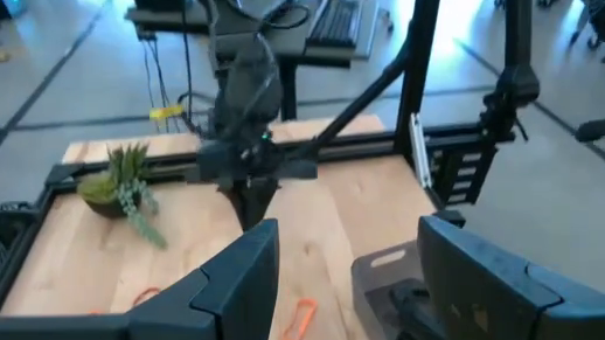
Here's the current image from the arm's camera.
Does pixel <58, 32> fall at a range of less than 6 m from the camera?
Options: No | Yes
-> Yes
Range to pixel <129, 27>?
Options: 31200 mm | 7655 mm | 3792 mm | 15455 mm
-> 3792 mm
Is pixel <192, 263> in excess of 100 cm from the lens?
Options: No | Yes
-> No
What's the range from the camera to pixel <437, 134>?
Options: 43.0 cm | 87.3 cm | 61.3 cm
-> 87.3 cm
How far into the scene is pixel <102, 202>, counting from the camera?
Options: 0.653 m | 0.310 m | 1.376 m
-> 0.653 m
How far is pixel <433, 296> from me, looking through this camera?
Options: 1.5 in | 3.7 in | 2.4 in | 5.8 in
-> 3.7 in
